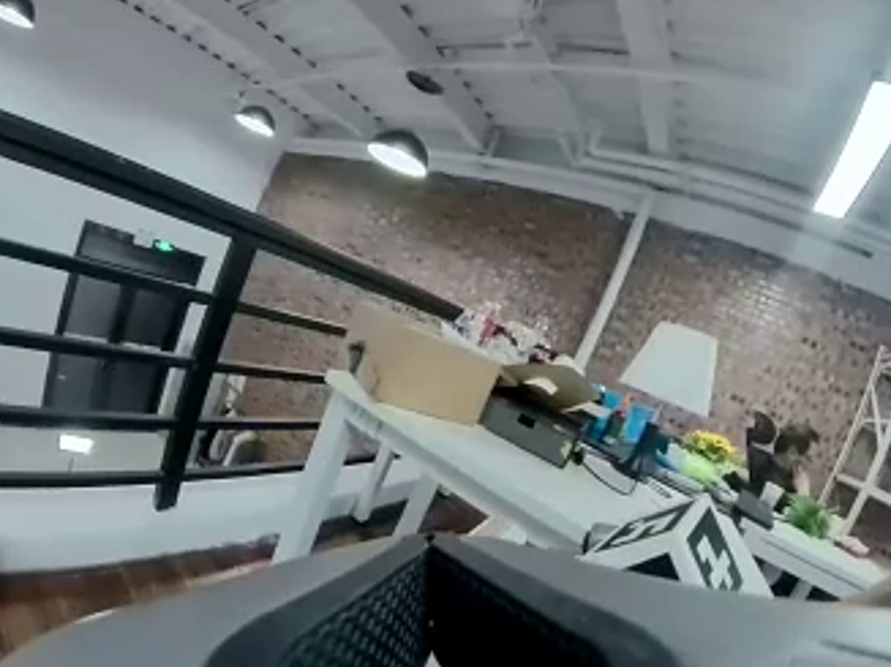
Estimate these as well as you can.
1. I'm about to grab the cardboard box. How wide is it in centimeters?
13.6cm
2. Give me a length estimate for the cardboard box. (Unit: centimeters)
28.4cm
